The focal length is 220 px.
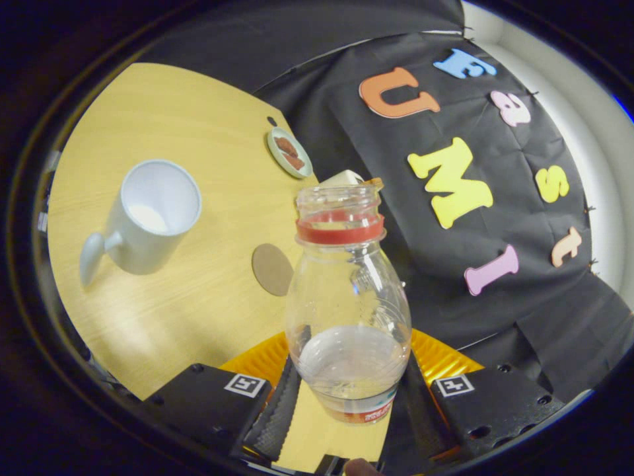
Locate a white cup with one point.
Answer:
(148, 218)

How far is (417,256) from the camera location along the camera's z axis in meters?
0.751

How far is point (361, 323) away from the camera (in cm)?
8.1

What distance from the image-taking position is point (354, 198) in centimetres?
7.9

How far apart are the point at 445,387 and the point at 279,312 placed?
296 mm

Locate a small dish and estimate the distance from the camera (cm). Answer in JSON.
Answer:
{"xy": [289, 153], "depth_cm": 66.6}

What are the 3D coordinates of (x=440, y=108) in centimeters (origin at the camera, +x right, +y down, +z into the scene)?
(48.1, -64.3, 64.0)

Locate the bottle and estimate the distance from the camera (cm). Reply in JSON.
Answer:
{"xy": [347, 311], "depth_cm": 8.2}

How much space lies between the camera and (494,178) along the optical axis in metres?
0.628

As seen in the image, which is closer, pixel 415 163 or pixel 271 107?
pixel 415 163

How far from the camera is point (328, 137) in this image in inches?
30.55

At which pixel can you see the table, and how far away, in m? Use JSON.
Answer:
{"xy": [186, 317], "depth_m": 0.198}

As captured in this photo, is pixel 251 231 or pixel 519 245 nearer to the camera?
pixel 251 231

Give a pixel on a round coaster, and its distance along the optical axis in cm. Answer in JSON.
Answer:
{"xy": [272, 269], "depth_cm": 36.6}

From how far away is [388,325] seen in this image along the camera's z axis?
0.082 metres

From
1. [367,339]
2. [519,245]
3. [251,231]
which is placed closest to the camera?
[367,339]

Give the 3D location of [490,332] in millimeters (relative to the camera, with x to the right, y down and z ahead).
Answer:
(825, 531, 704)

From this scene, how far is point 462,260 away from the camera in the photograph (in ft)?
2.313

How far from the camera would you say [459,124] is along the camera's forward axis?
2.069 feet

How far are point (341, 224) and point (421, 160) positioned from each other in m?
0.799

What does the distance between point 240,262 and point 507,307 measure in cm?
110.1

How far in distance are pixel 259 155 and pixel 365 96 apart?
575mm
